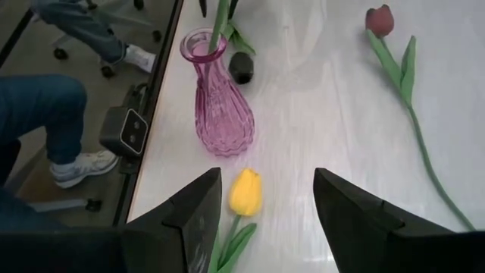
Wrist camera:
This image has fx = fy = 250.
(1) Sweeping a vertical line from the image's left edge toward its right, would it reach the pink vase before the dark red tulip at column 380, row 19?
Solution: Yes.
(2) If the camera were level and pointing due north, would the dark red tulip at column 380, row 19 be toward the east or west?
Solution: East.
